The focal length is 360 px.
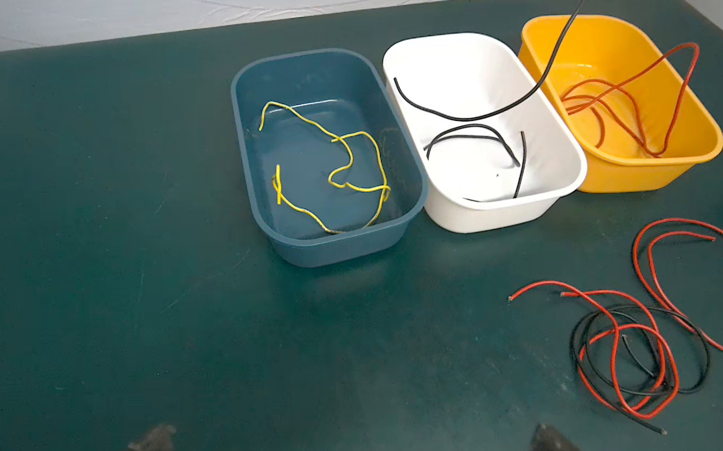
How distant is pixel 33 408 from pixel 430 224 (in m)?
0.389

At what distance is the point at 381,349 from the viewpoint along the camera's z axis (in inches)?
12.81

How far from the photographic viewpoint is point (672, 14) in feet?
2.152

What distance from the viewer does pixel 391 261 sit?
14.71 inches

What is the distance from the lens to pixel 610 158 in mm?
377

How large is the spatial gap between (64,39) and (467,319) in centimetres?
67.0

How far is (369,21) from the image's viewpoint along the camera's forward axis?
603mm

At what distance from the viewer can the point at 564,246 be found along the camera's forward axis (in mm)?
396

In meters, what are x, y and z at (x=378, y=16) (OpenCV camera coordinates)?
(0.025, -0.316, 0.612)

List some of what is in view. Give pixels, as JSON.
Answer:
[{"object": "black cable", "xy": [560, 40]}, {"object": "yellow cable", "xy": [303, 118]}]

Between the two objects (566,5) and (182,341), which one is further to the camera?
(566,5)

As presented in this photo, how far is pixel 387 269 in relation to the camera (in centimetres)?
36.9

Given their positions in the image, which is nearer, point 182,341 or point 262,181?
point 182,341

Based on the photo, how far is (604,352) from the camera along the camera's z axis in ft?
1.109

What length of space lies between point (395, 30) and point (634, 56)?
1.077ft

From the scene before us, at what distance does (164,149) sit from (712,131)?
0.612 meters

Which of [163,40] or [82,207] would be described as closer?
[82,207]

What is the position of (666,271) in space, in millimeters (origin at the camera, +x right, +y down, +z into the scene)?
(312, 46, 387)
